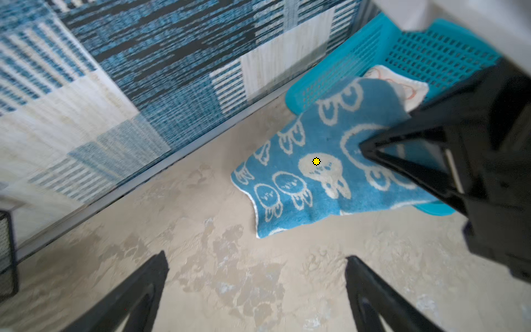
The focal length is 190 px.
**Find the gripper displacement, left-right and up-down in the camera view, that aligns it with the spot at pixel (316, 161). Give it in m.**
right by 0.066 m; up by 0.000 m

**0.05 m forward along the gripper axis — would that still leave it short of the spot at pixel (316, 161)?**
yes

